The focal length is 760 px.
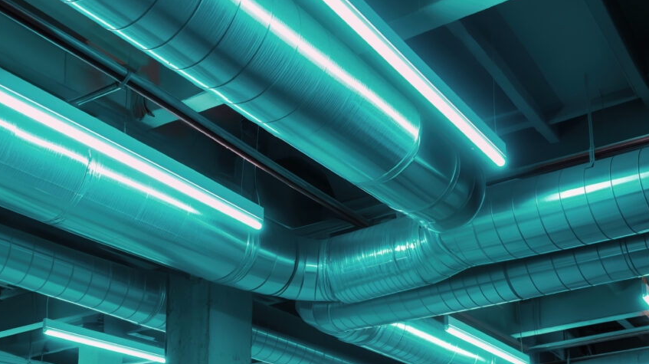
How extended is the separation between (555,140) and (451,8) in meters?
3.11

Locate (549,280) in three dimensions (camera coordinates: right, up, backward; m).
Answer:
(2.45, -1.08, -8.14)

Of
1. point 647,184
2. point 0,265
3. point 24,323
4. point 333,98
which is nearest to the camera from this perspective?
point 333,98

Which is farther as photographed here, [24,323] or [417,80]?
[24,323]

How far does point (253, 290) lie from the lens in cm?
800

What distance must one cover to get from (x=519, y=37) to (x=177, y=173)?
316 centimetres

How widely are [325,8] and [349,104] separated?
674 mm

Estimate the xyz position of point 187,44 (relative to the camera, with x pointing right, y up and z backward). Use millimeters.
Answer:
(-769, 770, -4307)

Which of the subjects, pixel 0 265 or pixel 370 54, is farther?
pixel 0 265

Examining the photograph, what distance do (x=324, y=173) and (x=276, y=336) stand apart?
253 cm

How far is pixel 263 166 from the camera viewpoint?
7154 mm

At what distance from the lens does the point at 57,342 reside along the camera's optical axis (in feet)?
40.4

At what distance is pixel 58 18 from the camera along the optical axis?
614cm

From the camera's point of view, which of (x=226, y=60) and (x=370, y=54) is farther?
(x=370, y=54)

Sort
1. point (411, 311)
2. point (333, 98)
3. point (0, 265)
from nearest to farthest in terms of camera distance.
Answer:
1. point (333, 98)
2. point (0, 265)
3. point (411, 311)

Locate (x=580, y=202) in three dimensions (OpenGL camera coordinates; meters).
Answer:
(2.18, -0.18, -6.35)

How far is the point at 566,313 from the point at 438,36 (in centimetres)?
641

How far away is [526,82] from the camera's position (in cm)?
711

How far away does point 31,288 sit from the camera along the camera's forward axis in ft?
25.5

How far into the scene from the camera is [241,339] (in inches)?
351

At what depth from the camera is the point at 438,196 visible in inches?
241

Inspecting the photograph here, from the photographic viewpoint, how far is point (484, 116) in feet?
24.7

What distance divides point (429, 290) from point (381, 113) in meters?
3.73
